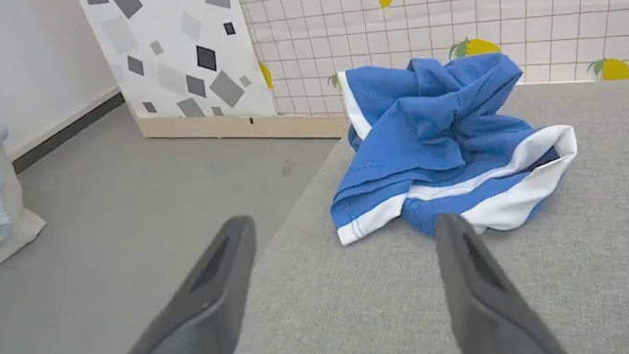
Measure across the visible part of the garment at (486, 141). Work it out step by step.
Real size ≈ 16.3 cm
Edge pixels: (357, 153), (573, 134)
Size in pixels = sqrt((573 - 357)^2 + (153 - 134)^2) = 217 px
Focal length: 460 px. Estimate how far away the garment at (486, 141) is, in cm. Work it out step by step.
Distance from the camera = focal length * real size / size in pixels = 460 * 16.3 / 217 = 34.6 cm
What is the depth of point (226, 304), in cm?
8.3
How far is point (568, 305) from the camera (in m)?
0.28
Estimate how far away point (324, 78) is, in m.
1.17
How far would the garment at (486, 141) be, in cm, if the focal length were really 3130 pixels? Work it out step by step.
Distance from the camera = focal length * real size / size in pixels = 3130 * 16.3 / 217 = 235.1 cm
